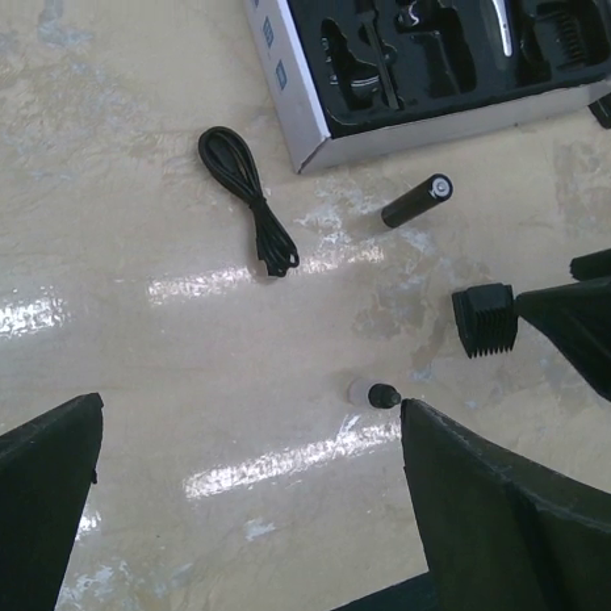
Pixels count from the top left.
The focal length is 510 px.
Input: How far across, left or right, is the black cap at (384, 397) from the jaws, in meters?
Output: Right 0.077 meters
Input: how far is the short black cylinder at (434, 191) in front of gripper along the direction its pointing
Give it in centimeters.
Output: About 19.3 centimeters
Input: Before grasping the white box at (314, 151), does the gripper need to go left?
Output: No
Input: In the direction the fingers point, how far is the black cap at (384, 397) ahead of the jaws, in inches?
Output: About 4.0 inches
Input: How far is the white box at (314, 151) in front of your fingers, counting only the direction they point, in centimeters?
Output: About 21.9 centimeters
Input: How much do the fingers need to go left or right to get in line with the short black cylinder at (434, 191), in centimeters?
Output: Right 10.8 centimeters
